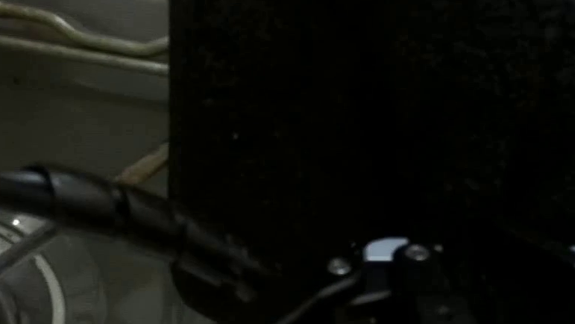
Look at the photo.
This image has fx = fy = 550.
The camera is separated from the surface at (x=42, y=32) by 201mm.
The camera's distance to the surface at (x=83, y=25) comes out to 221mm.
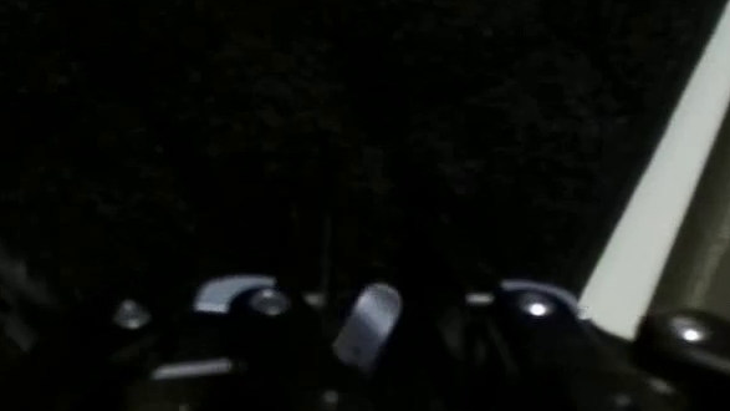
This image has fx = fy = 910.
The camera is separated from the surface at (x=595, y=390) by 108mm.
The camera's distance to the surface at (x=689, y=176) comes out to 201mm.
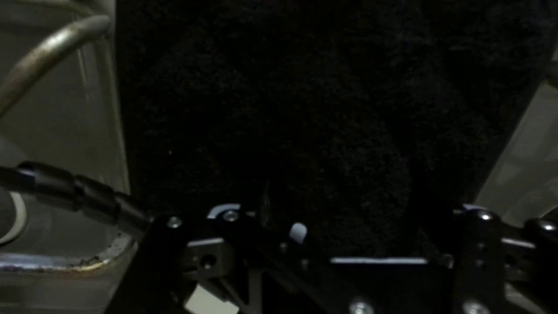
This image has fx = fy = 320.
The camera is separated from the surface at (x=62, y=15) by 137mm.
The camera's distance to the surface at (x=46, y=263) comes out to 144mm.
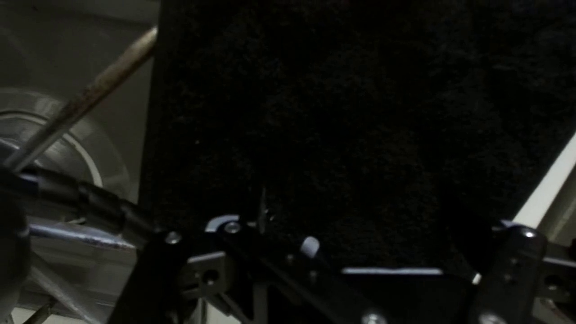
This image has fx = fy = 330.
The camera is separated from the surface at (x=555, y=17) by 123mm.
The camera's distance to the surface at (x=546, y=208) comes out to 173mm.
